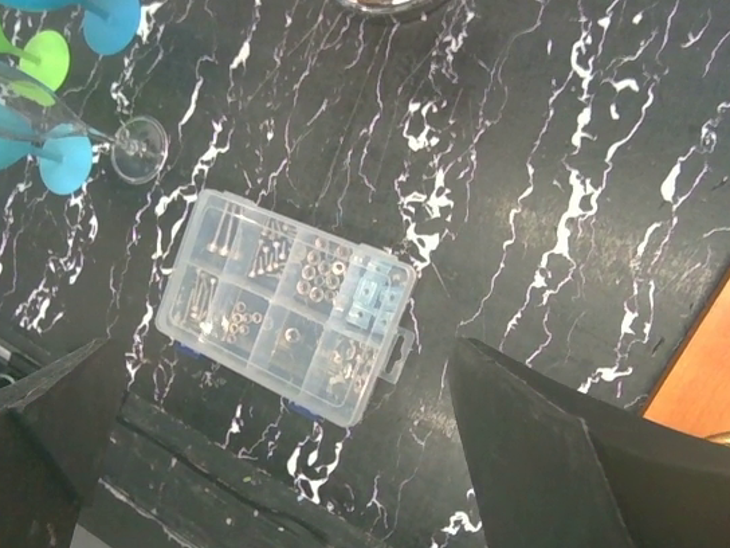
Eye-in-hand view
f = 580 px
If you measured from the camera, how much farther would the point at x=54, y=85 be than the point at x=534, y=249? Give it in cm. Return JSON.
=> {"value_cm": 14.3}
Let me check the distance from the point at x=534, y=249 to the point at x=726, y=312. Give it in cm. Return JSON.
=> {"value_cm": 12.5}
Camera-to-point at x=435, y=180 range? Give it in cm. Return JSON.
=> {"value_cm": 48.0}
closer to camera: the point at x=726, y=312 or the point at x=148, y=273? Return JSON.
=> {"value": "point at x=726, y=312"}
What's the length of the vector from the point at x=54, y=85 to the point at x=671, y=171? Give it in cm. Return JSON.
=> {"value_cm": 59.3}
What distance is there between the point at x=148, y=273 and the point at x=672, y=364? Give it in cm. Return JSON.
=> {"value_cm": 44.7}
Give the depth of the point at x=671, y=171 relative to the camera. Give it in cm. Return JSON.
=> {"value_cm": 43.4}
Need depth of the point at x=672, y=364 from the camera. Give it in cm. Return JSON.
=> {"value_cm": 41.6}
